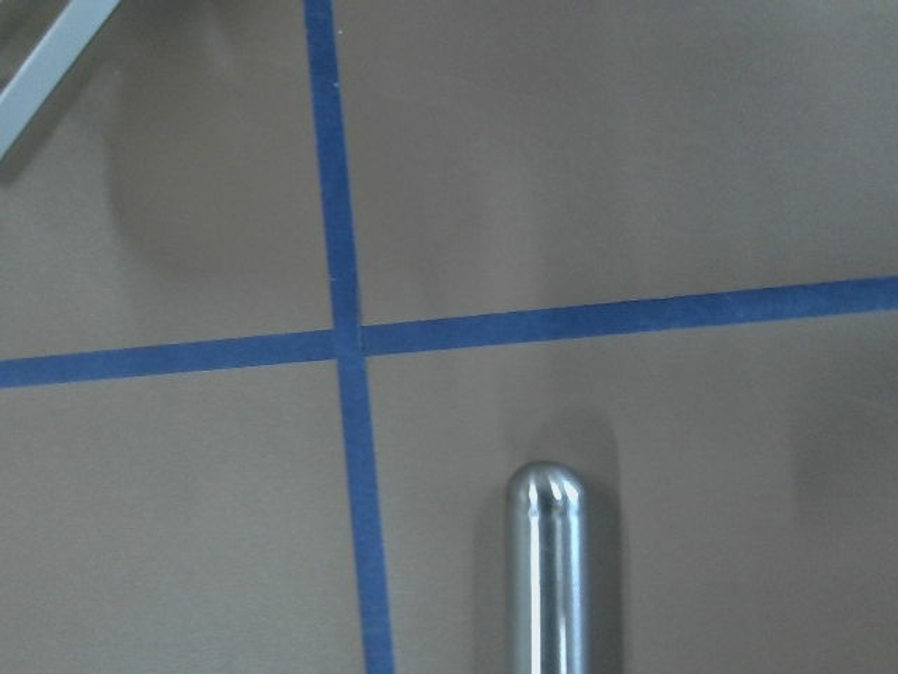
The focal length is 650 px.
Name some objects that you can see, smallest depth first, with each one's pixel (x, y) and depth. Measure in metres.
silver metal rod: [546, 523]; 0.198 m
grey metal bar: [79, 21]; 0.219 m

